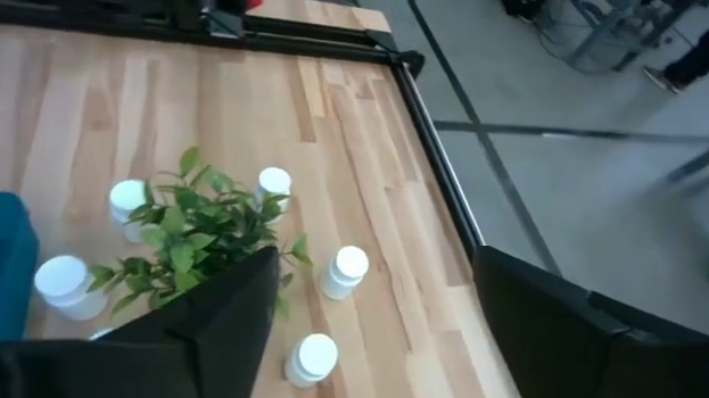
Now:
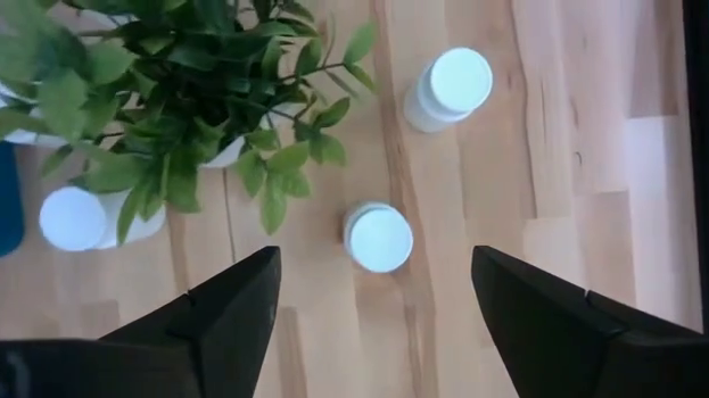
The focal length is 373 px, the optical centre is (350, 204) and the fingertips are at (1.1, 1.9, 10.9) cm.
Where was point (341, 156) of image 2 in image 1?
[287, 311]
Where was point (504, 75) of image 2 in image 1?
[375, 265]
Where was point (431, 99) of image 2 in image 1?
[338, 272]
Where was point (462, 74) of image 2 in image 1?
[352, 258]
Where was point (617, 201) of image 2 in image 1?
[456, 337]
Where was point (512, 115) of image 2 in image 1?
[384, 287]
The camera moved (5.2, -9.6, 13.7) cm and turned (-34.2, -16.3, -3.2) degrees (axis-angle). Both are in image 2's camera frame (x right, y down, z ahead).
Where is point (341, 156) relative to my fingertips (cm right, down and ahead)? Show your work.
In image 1: (287, 311)
Lens distortion: small
With the camera's turn undone = (287, 311) rotated by (34.2, 16.3, 3.2) degrees = (398, 79)
Parallax in y = 79 - 156 = -77 px
Pixels from centre = 79 - 204 = -125 px
Depth = (focal length * move down - pixels from centre * move ahead) / parallax = (373 * (-9.6) - (-125) * 13.7) / (-77) = (-3580.8 - (-1712.5)) / (-77) = -1868.3 / (-77) = 24.3 cm
Right of the camera = (x - centre x) * depth / focal length = (341 - 350) * 24.3 / 373 = -0.6 cm
Down from the camera = (y - centre y) * depth / focal length = (156 - 204) * 24.3 / 373 = -3.1 cm
From the fingertips = (right, down, depth) - fingertips = (-0.6, -3.1, 24.3) - (1.1, 1.9, 10.9) = (-1.7, -5.0, 13.4) cm
Between the fingers? no
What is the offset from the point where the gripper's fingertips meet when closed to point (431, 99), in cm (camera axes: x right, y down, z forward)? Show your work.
In image 1: (338, 272)
Lens distortion: small
With the camera's turn undone = (338, 272) rotated by (34.2, 16.3, 3.2) degrees = (456, 38)
Parallax in y = 38 - 99 = -61 px
Pixels from centre = 38 - 204 = -166 px
Depth = (focal length * move down - pixels from centre * move ahead) / parallax = (373 * (-9.6) - (-166) * 13.7) / (-61) = (-3580.8 - (-2274.2)) / (-61) = -1306.6 / (-61) = 21.4 cm
Right of the camera = (x - centre x) * depth / focal length = (431 - 350) * 21.4 / 373 = 4.6 cm
Down from the camera = (y - centre y) * depth / focal length = (99 - 204) * 21.4 / 373 = -6.0 cm
From the fingertips = (right, down, depth) - fingertips = (4.6, -6.0, 21.4) - (1.1, 1.9, 10.9) = (3.5, -7.9, 10.5) cm
Between the fingers? no
